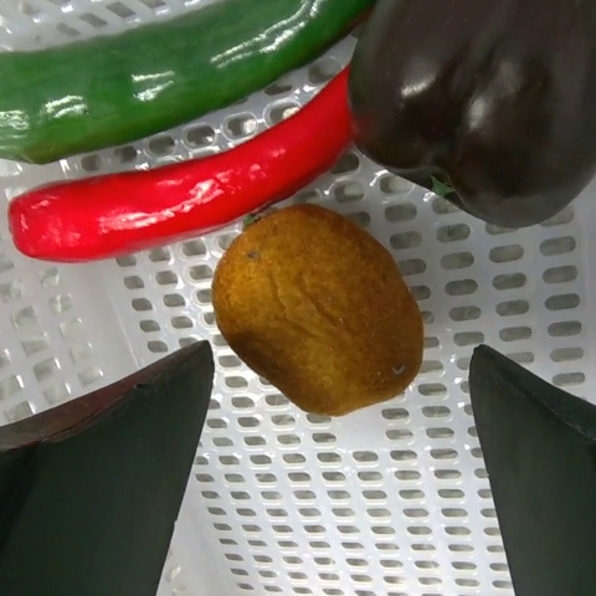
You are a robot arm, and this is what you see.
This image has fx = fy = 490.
Given the green pepper seen at [148, 68] and the dark round fruit seen at [505, 99], return the one closer to the camera.
a) the green pepper
b) the dark round fruit
-> b) the dark round fruit
Any idea how far the red pepper seen at [184, 194] is from the dark round fruit seen at [505, 99]?
a) 9.7 cm
b) 6.0 cm
-> a) 9.7 cm
Judging by the image, how wide do you think the brown round seen at [320, 309] is?
a) 3.1 cm
b) 6.5 cm
-> b) 6.5 cm
How far off is the brown round seen at [320, 309] from whoever took this picture?
a) 21.9 cm
b) 13.1 cm
c) 7.8 cm
d) 4.7 cm
-> b) 13.1 cm
